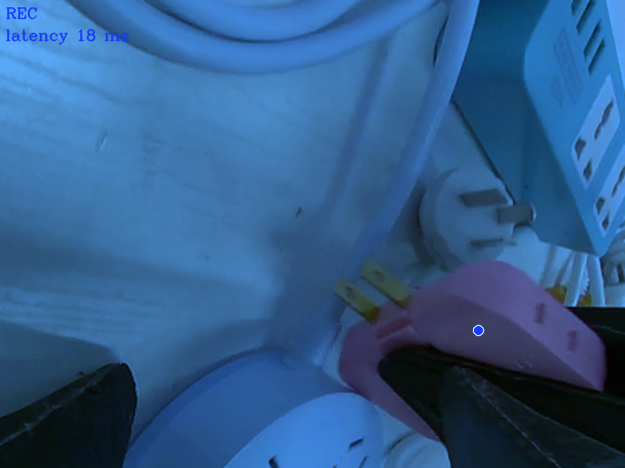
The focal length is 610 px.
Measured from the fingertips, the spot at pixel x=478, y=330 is 5 centimetres away.
